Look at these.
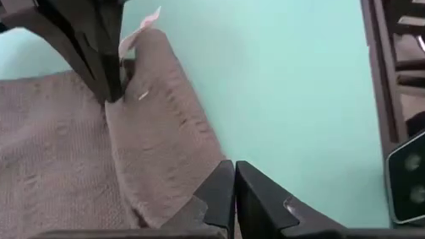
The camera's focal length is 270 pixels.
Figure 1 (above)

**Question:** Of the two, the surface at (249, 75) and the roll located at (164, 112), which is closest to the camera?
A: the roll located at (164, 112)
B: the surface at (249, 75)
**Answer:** A

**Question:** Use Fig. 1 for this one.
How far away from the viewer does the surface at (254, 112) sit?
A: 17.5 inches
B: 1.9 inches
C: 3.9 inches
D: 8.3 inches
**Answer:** D

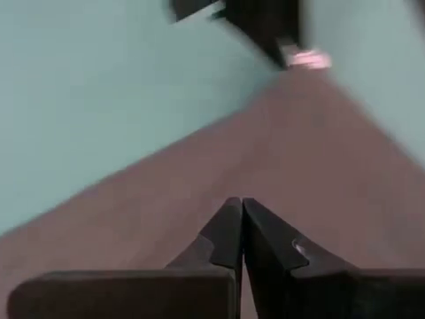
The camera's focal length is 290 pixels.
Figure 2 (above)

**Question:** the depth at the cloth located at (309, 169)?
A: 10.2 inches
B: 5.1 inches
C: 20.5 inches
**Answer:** A

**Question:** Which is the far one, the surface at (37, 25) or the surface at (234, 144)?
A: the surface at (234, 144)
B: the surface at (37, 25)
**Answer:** B

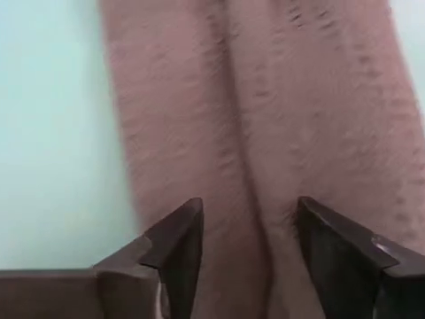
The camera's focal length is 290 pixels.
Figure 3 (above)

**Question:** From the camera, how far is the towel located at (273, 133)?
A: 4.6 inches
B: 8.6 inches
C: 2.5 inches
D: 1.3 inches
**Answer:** A

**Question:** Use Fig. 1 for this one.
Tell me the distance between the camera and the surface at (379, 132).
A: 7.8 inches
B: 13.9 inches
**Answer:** A

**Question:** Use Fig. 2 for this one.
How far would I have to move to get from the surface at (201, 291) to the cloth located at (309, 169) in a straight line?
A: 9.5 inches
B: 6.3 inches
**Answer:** A

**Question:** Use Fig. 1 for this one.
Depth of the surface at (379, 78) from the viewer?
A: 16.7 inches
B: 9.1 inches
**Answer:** B

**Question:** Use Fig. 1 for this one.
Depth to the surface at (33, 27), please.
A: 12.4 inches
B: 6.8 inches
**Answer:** B

